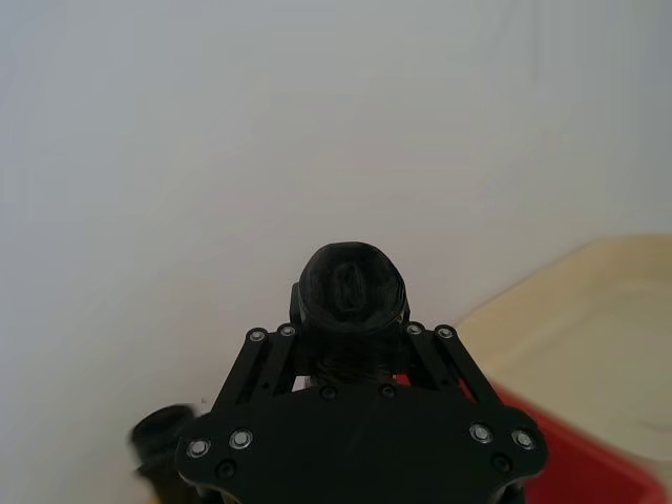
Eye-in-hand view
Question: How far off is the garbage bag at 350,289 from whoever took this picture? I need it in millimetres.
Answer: 158

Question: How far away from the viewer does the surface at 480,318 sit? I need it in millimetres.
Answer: 497

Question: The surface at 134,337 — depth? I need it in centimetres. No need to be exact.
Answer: 33

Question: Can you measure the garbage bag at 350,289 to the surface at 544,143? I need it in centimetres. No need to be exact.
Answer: 45

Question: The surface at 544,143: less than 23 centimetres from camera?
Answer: No.

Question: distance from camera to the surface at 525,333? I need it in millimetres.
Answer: 532

